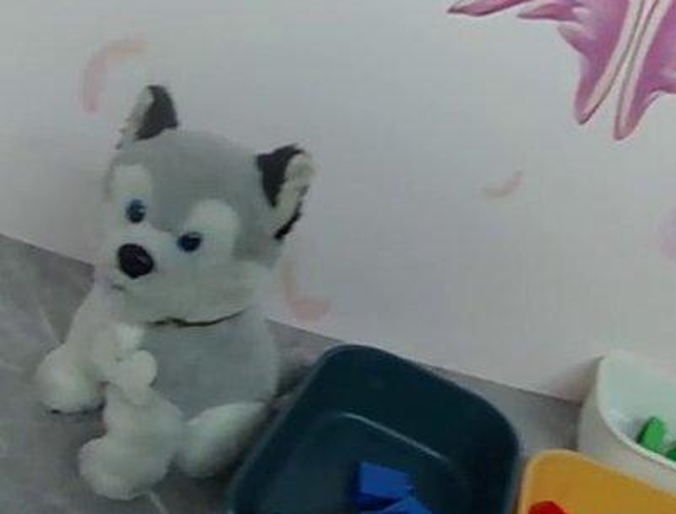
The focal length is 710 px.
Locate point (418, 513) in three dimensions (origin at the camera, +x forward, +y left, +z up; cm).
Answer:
(44.4, -5.5, -16.9)

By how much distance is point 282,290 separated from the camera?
639 millimetres

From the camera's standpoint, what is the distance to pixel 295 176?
39.2 centimetres

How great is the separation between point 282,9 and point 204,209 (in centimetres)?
23.8

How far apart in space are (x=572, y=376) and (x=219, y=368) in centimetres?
41.6

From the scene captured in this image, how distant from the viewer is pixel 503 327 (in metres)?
0.661

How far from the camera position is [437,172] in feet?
1.941

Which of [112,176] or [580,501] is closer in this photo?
[112,176]

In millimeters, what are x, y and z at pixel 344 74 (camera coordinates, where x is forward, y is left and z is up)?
(553, -6, 144)

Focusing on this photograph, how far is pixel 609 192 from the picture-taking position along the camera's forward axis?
602mm

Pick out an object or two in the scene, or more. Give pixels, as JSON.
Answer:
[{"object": "teal tub", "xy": [297, 433]}]

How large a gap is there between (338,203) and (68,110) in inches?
9.58

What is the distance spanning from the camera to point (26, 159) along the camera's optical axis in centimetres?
57.8

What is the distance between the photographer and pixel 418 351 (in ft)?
2.201

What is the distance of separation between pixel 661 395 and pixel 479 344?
213mm

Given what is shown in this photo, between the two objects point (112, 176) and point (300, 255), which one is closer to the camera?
point (112, 176)

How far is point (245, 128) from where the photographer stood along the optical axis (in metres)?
0.572

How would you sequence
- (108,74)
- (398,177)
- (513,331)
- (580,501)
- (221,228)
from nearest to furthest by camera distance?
(221,228), (580,501), (108,74), (398,177), (513,331)
